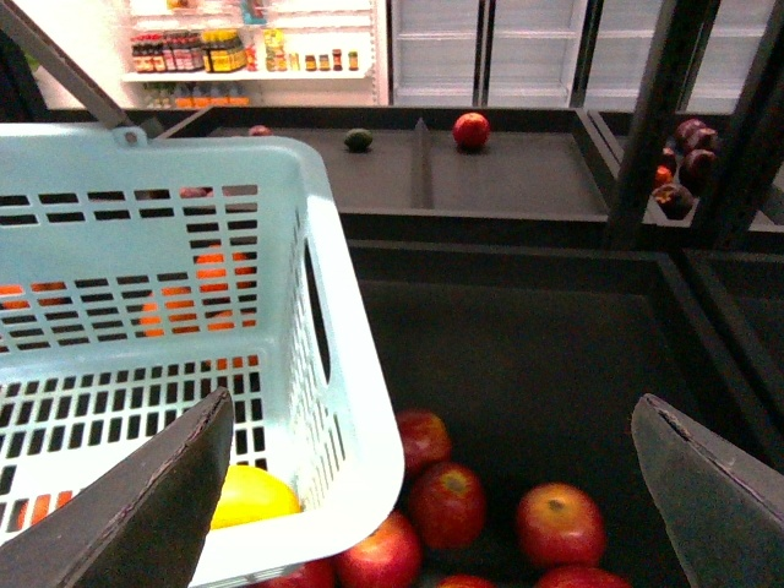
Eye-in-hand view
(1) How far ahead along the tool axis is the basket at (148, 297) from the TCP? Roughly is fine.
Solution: 28 cm or so.
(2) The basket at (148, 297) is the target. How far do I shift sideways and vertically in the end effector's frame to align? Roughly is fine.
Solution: It's 22 cm left and 13 cm down.
